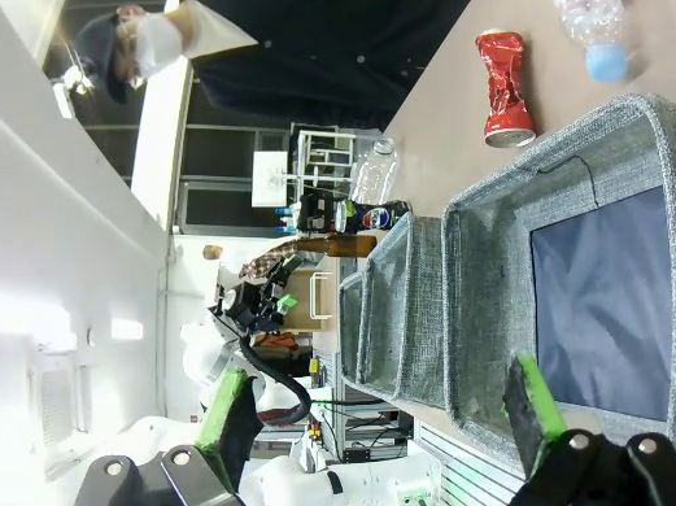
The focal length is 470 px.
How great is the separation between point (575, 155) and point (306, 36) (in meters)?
0.75

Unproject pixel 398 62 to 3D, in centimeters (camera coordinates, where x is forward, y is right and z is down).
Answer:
(94.9, 12.7, -40.7)

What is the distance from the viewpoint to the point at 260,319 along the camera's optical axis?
0.88 meters

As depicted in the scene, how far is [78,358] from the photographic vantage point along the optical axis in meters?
2.98

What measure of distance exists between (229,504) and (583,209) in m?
0.35

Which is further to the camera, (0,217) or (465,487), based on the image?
(0,217)

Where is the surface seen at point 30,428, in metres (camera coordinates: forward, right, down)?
(2.218, -1.812, 1.024)

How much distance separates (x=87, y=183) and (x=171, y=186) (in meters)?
2.05

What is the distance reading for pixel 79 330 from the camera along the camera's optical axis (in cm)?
305.9

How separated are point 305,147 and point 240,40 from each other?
437.4 cm

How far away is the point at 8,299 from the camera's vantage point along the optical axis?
7.158 feet

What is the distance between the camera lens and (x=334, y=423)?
227.4cm

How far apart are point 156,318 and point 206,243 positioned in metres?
1.09

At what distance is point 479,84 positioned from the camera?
0.56 meters

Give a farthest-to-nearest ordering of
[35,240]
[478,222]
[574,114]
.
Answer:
1. [35,240]
2. [478,222]
3. [574,114]

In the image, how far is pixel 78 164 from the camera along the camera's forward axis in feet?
10.00

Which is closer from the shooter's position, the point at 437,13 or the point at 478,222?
the point at 478,222

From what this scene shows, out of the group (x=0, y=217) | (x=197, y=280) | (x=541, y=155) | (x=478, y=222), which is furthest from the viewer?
(x=197, y=280)

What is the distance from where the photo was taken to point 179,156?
545.7 centimetres

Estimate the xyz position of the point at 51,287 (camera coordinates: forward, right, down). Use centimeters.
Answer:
(268.6, -187.4, 22.7)

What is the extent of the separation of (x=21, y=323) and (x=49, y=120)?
128.4cm

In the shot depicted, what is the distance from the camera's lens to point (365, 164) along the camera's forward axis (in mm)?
1217

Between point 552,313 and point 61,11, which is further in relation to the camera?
point 61,11
